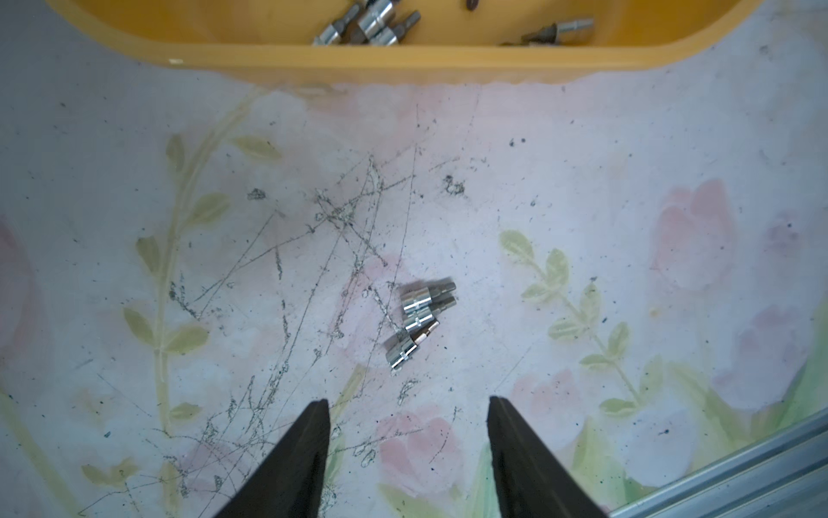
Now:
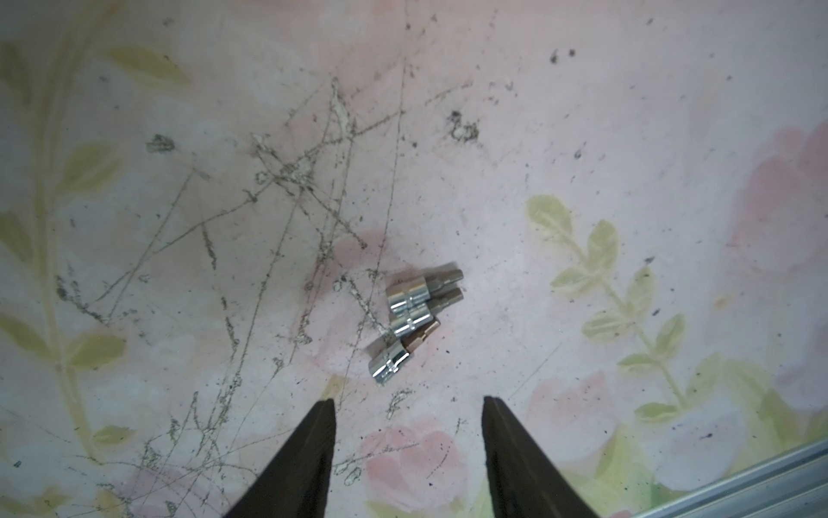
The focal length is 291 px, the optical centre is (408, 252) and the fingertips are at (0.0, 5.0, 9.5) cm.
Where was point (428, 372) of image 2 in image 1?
[430, 364]
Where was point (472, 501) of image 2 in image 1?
[468, 489]
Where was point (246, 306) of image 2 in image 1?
[299, 307]
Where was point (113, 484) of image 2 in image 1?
[176, 457]
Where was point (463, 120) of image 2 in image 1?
[454, 180]
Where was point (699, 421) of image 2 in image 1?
[655, 418]
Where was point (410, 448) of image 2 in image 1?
[416, 433]
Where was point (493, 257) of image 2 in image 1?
[477, 274]
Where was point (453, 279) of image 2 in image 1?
[449, 289]
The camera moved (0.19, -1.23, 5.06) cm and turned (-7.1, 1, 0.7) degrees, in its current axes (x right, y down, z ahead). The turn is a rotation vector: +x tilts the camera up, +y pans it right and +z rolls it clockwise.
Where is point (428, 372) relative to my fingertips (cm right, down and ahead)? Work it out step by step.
Match in image 1: (430, 364)
Lens distortion: small
Corrected for the turn = (430, 364) rotated by (7.1, -1, -0.7) degrees = (425, 324)
Shift in y = 324 - 372 = -48 px
Pixels from centre = 324 - 252 = 72 px
Depth = (focal length * move down - pixels from centre * move ahead) / shift = (291 * (-1.23) - 72 * 5.06) / (-48) = (-357.93 - 364.32) / (-48) = -722.25 / (-48) = 15.0 cm
Right of the camera: about 1.0 cm
Down from the camera: about 5.8 cm
From the fingertips = (right, down, depth) - fingertips = (1.0, 5.8, 15.0) - (0.0, 5.0, 9.5) = (1.0, 0.8, 5.5) cm
Would the fingertips close on that exact spot? no
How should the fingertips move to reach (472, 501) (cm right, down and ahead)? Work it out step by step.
Match in image 1: (468, 489)
Lens distortion: small
Corrected for the turn = (468, 489) rotated by (7.1, -1, -0.7) degrees = (460, 433)
Shift in y = 433 - 501 = -68 px
Pixels from centre = 433 - 252 = 181 px
Depth = (focal length * move down - pixels from centre * move ahead) / shift = (291 * (-1.23) - 181 * 5.06) / (-68) = (-357.93 - 915.86) / (-68) = -1273.79 / (-68) = 18.7 cm
Right of the camera: about 4.1 cm
Down from the camera: about 15.0 cm
From the fingertips = (right, down, depth) - fingertips = (4.1, 15.0, 18.7) - (0.0, 5.0, 9.5) = (4.1, 10.0, 9.2) cm
Would the fingertips close on that exact spot? no
